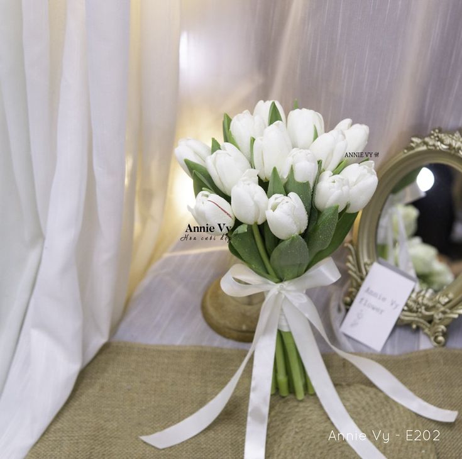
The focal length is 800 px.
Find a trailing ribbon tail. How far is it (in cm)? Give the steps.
Pixel: (377, 372)
Endpoints: (284, 305), (452, 421)
Apparent span = sqrt((452 - 284)**2 + (421 - 305)**2) = 204 px
True span ~ 21.0 cm
Depth = focal length * true span / apparent span = 800 * 21.0 / 204 = 82.4 cm
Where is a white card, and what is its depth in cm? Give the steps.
Pixel: (378, 305)
Endpoints: (359, 341), (396, 268)
Apparent span = sqrt((396 - 359)**2 + (341 - 268)**2) = 82 px
True span ~ 9.3 cm
Depth = focal length * true span / apparent span = 800 * 9.3 / 82 = 90.7 cm
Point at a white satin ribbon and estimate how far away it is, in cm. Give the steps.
Pixel: (311, 361)
Endpoints: (143, 436), (454, 411)
Apparent span = sqrt((454 - 143)**2 + (436 - 411)**2) = 312 px
True span ~ 30.7 cm
Depth = focal length * true span / apparent span = 800 * 30.7 / 312 = 78.7 cm
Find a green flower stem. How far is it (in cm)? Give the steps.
Pixel: (294, 364)
Endpoints: (286, 331), (302, 399)
Apparent span = sqrt((302 - 286)**2 + (399 - 331)**2) = 70 px
True span ~ 7.1 cm
Depth = focal length * true span / apparent span = 800 * 7.1 / 70 = 81.1 cm
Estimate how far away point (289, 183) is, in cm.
71.4
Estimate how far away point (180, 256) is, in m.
1.036
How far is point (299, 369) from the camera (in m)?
0.825
